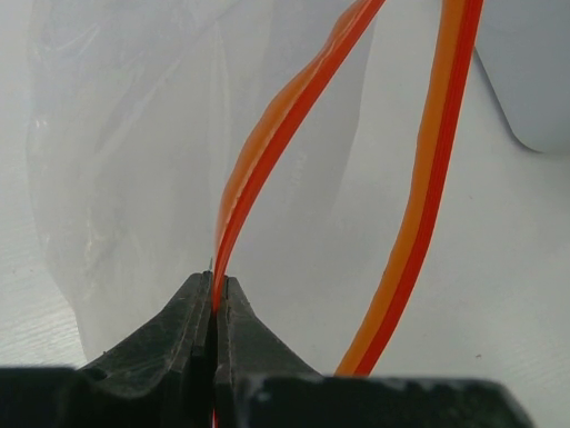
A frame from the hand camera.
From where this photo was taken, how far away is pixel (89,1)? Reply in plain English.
Pixel (89,1) has a depth from the camera of 379 mm.
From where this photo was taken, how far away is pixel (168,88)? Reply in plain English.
Pixel (168,88) has a depth from the camera of 371 mm.
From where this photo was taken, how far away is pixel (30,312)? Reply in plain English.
Pixel (30,312) has a depth from the camera of 307 mm.
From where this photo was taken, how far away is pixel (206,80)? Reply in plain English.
Pixel (206,80) has a depth from the camera of 381 mm.
